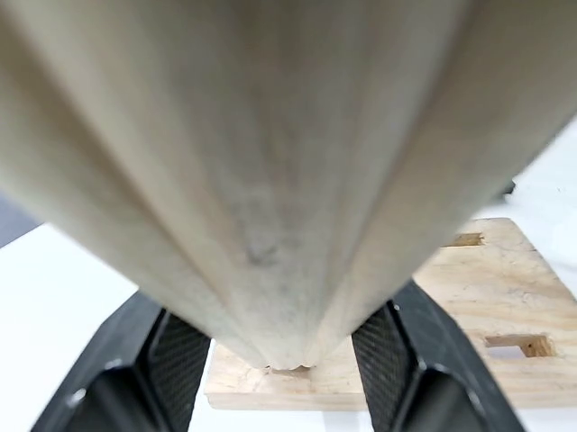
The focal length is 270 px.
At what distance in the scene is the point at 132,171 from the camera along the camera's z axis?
0.116ft

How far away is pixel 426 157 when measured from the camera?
36mm

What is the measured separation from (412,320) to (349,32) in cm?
5.3

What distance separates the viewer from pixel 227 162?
0.04 meters

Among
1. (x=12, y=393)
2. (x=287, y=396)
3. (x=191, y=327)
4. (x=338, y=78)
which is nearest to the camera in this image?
(x=338, y=78)

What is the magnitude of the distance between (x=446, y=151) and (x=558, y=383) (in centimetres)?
16.3

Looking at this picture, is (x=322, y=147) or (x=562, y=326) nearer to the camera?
(x=322, y=147)

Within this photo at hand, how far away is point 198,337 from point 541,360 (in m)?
0.16

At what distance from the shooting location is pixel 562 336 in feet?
0.45

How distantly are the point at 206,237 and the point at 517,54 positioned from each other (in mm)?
46

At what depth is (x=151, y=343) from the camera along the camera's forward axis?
5.6cm

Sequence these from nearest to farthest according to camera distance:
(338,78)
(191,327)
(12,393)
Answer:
(338,78) < (191,327) < (12,393)

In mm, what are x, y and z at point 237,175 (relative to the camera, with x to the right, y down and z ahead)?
(-7, -7, 36)

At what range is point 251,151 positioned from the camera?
0.03 m

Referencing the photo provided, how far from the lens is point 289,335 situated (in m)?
0.07

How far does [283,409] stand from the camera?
0.454 feet

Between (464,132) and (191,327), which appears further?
(191,327)

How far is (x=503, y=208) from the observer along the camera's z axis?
272 millimetres

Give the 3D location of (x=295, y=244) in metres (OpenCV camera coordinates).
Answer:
(0.001, 0.002, 0.046)

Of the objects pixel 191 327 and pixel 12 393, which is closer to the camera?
pixel 191 327

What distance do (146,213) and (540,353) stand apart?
18.8 centimetres

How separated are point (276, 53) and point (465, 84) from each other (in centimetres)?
2.2

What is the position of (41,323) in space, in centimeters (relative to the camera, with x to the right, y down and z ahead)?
(-20.5, 7.8, 22.6)
